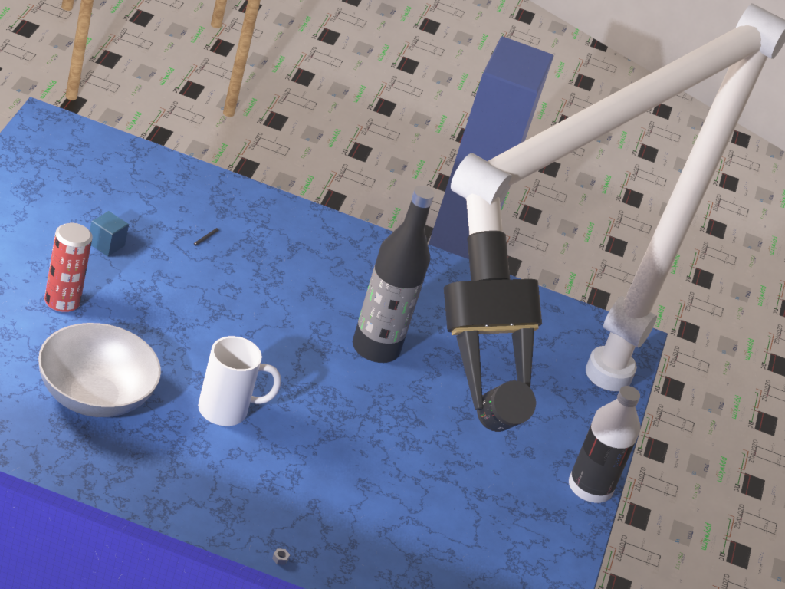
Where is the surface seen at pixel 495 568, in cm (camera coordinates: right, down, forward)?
(14.2, 37.8, 284.3)

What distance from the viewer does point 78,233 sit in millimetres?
2966

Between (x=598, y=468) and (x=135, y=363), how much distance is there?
2.228ft

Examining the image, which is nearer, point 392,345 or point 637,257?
point 392,345

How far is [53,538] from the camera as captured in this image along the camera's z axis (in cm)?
228.0

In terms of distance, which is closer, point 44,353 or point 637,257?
point 44,353

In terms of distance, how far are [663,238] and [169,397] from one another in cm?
76.2

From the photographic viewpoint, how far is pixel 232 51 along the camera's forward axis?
204.53 inches

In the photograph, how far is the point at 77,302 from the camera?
3030 millimetres

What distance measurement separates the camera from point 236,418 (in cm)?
292.8

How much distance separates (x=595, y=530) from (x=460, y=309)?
0.473 metres

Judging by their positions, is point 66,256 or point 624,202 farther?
point 624,202

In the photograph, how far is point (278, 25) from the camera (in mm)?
5337

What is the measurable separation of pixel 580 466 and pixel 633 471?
1404 mm

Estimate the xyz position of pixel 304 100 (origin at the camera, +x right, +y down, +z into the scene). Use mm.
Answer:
(-218, -482, 5108)

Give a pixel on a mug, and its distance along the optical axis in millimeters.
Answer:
(233, 381), 2876 millimeters

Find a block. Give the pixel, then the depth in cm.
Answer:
[109,233], 312.5 cm

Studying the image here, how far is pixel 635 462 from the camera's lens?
437.4 cm

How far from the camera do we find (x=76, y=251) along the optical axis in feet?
9.691
